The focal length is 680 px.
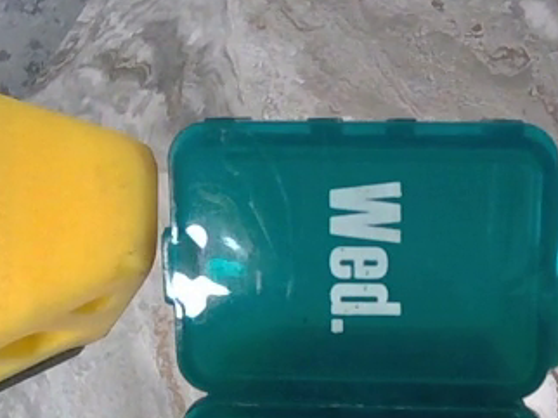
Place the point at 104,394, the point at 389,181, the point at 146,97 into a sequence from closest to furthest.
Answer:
the point at 389,181 → the point at 104,394 → the point at 146,97

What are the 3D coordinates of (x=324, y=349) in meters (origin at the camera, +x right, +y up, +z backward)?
(0.005, -0.014, -0.069)

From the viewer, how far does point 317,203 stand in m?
0.067

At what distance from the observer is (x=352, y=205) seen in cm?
6.6

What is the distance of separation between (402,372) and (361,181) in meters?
0.020

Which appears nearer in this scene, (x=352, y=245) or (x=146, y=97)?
(x=352, y=245)

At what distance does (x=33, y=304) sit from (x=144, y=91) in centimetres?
44.1

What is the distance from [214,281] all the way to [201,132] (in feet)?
0.050

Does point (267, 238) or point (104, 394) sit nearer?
point (267, 238)

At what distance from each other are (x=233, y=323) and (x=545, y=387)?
0.214 meters

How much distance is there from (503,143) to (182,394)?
32.2 cm

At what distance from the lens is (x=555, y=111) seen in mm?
291

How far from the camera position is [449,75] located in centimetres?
33.8

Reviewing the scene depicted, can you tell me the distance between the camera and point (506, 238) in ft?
0.212

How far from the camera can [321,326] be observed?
0.069 metres

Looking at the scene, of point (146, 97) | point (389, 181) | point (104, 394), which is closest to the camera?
point (389, 181)

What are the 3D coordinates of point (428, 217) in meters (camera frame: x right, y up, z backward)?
(0.015, -0.001, -0.065)

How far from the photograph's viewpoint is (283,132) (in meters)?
0.068

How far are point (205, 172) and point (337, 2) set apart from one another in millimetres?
370

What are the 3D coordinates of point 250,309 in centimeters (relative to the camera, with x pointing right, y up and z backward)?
(-0.3, -1.0, -7.0)

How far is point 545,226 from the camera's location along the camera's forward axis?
0.064 m

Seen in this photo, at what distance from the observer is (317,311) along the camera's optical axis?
68mm

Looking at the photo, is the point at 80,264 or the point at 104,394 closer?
the point at 80,264
